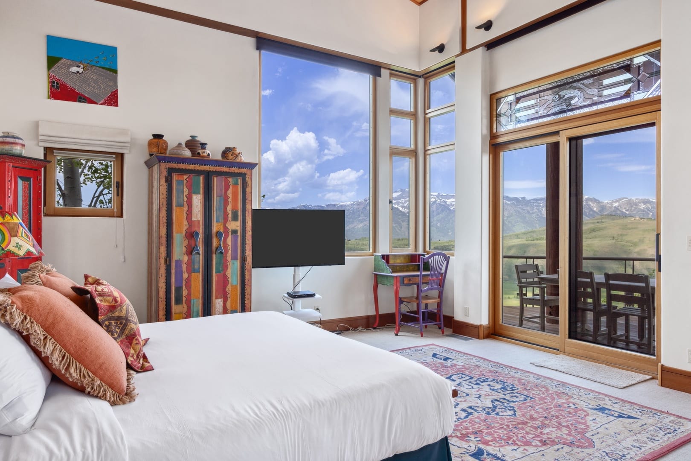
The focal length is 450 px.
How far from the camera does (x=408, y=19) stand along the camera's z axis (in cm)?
556

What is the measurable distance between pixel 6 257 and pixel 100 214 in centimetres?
185

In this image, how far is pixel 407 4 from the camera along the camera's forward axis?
555 centimetres

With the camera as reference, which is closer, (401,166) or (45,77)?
(45,77)

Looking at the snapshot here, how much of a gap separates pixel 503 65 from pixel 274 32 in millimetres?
2440

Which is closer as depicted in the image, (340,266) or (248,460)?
(248,460)

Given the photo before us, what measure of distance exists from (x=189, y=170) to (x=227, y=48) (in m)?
1.47

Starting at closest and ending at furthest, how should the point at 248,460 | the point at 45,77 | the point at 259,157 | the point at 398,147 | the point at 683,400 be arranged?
the point at 248,460
the point at 683,400
the point at 45,77
the point at 259,157
the point at 398,147

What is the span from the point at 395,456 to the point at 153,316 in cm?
269

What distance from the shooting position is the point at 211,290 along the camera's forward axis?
153 inches

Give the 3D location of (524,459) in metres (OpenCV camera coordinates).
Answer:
(0.89, 1.13, 2.21)

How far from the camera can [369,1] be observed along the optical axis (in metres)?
5.21

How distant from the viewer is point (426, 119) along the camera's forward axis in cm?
579

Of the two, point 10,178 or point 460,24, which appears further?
point 460,24

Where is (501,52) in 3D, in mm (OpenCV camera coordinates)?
(1678, -1916, 4820)

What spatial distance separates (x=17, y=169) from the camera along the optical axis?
10.3 ft

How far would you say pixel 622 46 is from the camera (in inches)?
147

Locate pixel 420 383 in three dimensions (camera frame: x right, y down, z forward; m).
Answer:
(0.31, 0.62, 1.83)

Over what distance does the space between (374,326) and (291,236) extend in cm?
164

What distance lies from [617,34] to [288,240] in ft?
11.3

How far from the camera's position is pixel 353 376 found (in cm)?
176

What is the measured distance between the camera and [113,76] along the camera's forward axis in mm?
3924

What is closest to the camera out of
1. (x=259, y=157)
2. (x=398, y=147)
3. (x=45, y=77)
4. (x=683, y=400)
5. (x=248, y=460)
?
(x=248, y=460)
